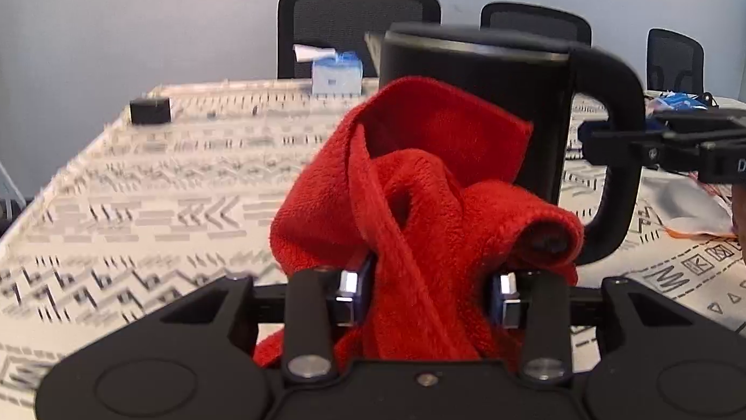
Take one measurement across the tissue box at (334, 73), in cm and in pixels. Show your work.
Real span ≈ 9.9 cm
Edge pixels: (311, 74), (362, 73)
Span in the image = √((362 - 311)² + (74 - 73)²) = 51 px
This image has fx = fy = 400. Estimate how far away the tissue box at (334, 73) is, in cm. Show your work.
Depth = focal length · real span / span in the image = 400 · 9.9 / 51 = 77.6 cm
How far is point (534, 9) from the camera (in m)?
1.31
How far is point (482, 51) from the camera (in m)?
0.18
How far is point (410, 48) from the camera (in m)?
0.19
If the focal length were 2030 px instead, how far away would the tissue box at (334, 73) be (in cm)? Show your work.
Depth = focal length · real span / span in the image = 2030 · 9.9 / 51 = 394.1 cm
